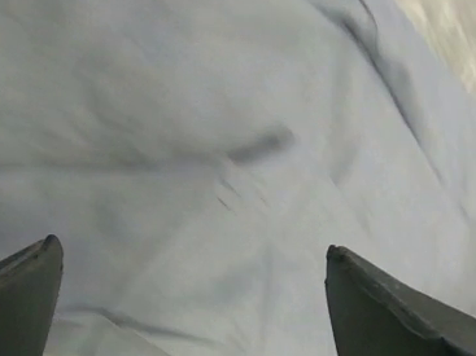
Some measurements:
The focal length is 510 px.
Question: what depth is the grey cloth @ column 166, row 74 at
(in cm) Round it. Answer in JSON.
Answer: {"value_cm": 28}

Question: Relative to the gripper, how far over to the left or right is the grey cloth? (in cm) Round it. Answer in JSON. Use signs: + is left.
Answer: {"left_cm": 2}

